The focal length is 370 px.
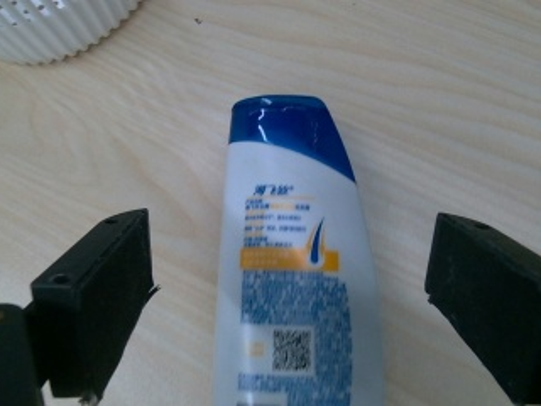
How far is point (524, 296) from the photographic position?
0.228 feet

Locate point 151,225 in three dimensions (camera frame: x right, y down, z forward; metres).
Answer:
(-0.056, 0.011, 0.171)

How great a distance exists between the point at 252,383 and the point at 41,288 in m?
0.078

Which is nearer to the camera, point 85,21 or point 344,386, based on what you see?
point 344,386

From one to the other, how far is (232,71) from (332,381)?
0.152m

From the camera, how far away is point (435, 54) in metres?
0.189

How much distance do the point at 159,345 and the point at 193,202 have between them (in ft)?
0.214

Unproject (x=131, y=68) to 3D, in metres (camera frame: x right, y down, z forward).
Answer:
(-0.076, -0.074, 0.197)

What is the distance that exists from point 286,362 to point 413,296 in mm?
67

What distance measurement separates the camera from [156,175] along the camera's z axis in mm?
178

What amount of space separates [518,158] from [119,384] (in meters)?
0.202

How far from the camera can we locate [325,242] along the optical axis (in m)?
0.131

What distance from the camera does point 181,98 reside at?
190 millimetres

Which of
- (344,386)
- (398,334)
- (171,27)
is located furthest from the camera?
(171,27)

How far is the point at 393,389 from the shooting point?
14.6cm

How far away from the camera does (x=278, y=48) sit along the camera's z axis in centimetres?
19.5

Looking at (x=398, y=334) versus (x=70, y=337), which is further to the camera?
(x=398, y=334)

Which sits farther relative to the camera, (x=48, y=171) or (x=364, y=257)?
(x=48, y=171)

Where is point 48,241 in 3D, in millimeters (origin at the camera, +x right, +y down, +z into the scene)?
(-107, 18, 171)

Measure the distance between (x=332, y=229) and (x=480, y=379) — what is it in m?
0.085

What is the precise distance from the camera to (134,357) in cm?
15.4

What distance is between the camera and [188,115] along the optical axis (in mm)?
187

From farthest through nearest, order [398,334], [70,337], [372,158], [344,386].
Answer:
[372,158], [398,334], [344,386], [70,337]
